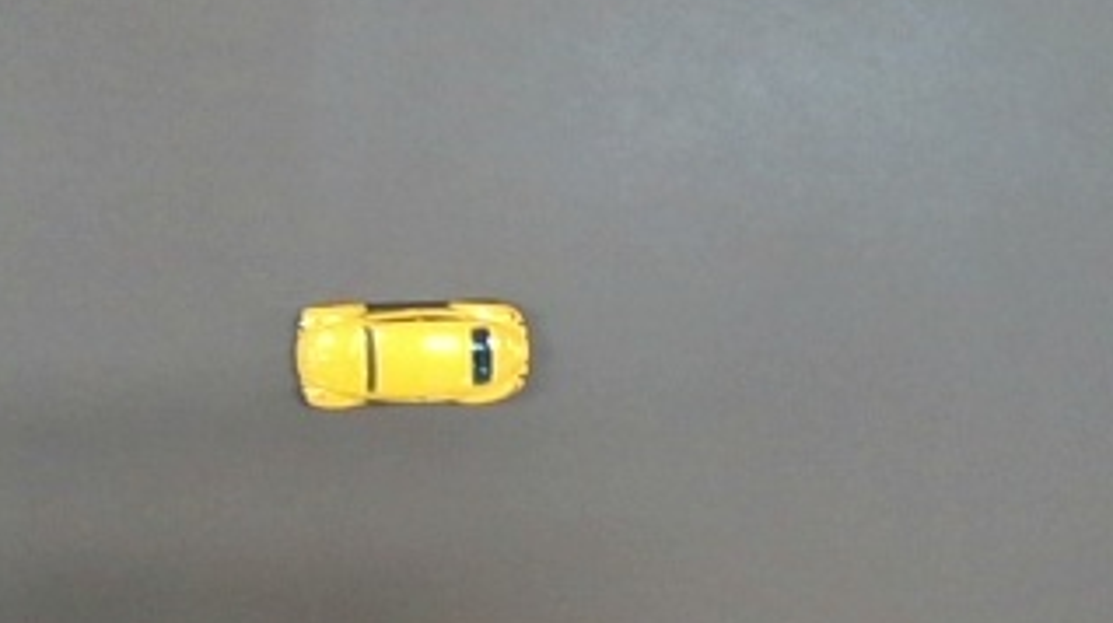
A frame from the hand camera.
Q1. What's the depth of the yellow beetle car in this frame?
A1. 23.4 inches

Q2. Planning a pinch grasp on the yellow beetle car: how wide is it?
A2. 1.8 inches

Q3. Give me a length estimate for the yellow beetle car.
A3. 4.0 inches

